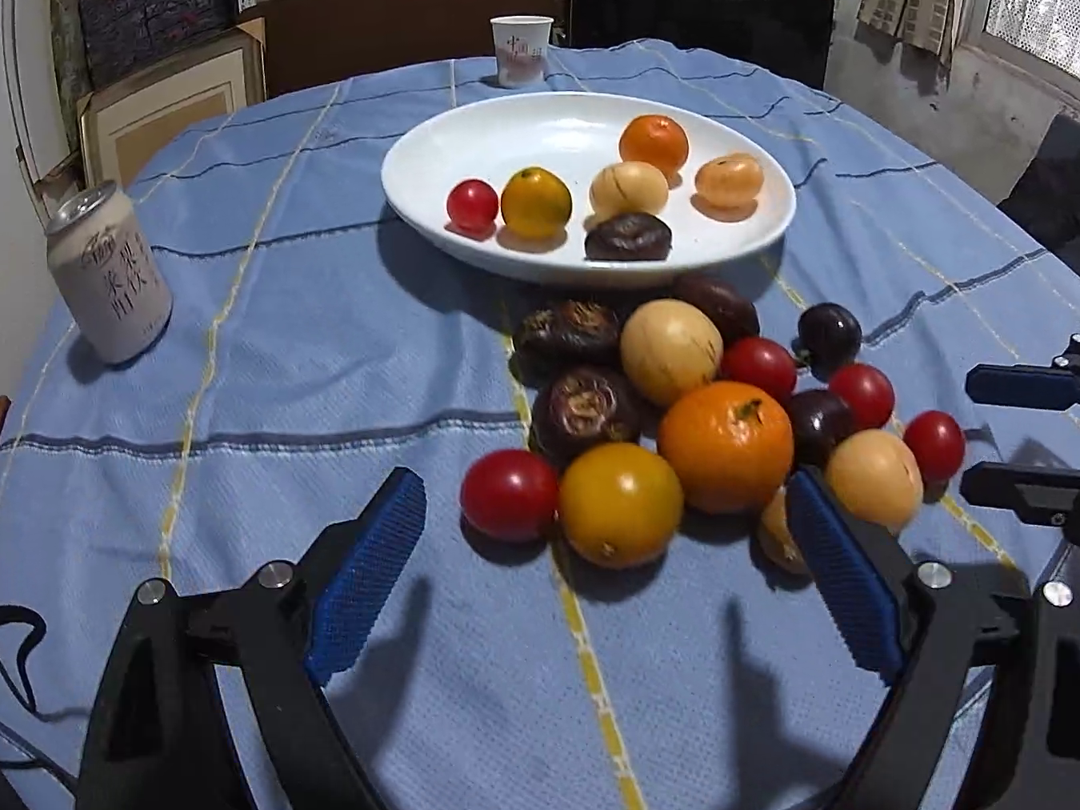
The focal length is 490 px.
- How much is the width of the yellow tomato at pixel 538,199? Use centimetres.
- about 3.7 cm
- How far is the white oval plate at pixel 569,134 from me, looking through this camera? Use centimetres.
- about 36.5 cm
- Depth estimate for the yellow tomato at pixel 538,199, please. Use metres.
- about 0.238 m
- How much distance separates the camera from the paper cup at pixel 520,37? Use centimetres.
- about 46.4 cm
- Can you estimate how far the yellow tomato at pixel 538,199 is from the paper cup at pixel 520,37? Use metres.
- about 0.355 m
